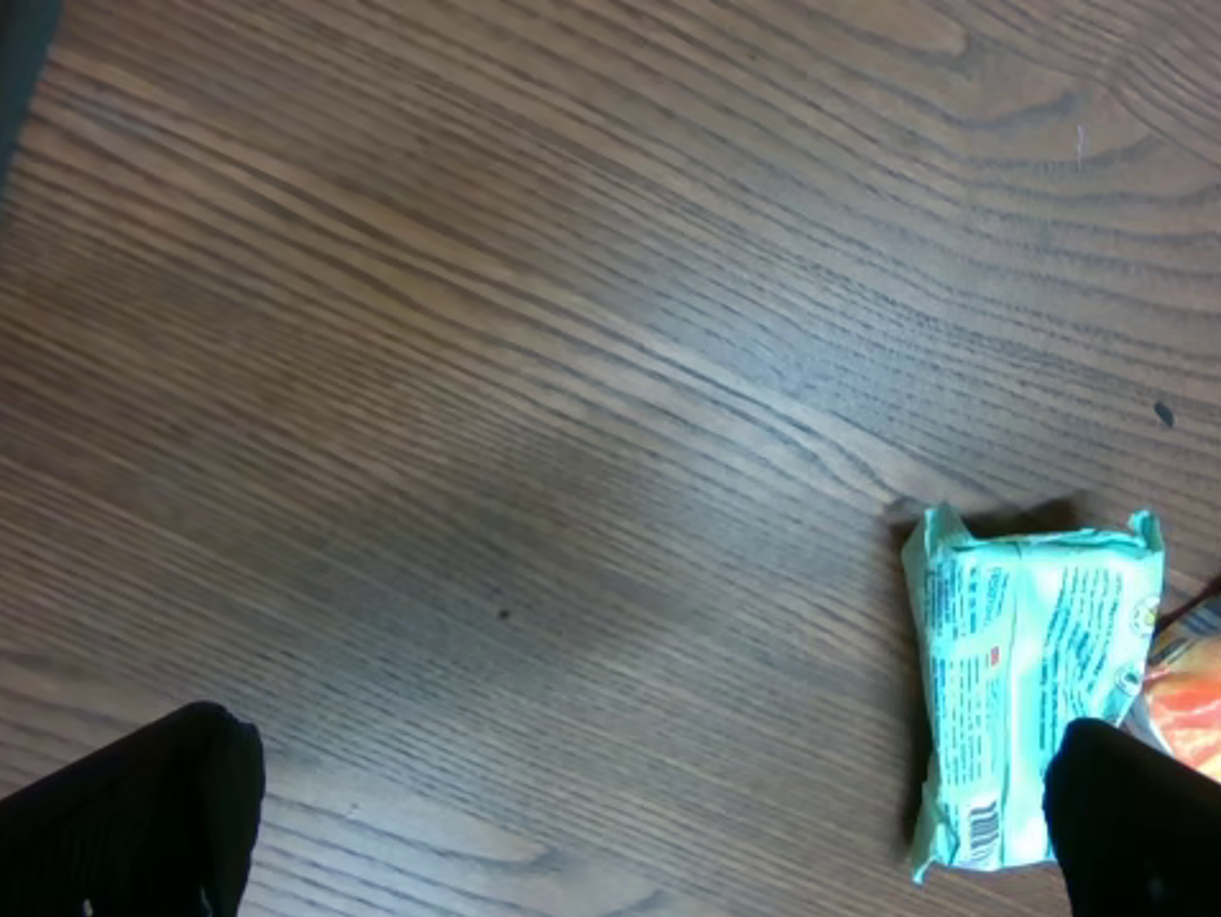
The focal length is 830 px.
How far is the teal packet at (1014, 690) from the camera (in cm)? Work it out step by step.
Actual span ~ 6.6 cm
Edges: (925, 693), (1139, 686)
Span in pixels = sqrt((1139 - 925)**2 + (693 - 686)**2) = 214 px
Distance = focal length * actual span / span in pixels = 830 * 6.6 / 214 = 25.6 cm
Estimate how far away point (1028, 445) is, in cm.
26.4
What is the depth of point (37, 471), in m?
0.24
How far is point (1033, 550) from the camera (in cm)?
23.9
